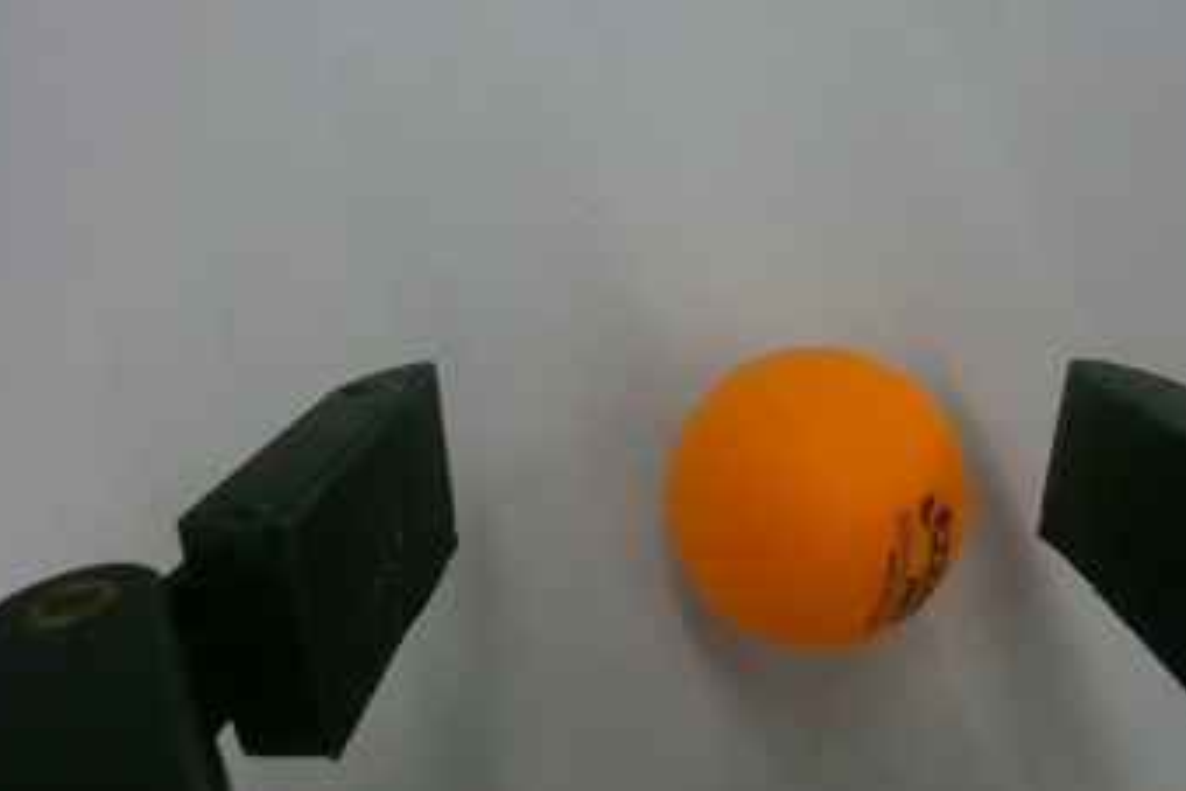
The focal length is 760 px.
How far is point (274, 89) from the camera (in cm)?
14.2
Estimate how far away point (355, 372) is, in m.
0.13
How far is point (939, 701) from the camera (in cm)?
11.9
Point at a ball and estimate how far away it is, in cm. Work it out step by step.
Location: (816, 495)
Opposite edges: (666, 497), (967, 497)
Size in pixels = 967 - 666 = 301 px
True size ≈ 3.8 cm
Depth = focal length × true size / size in pixels = 760 × 3.8 / 301 = 9.6 cm
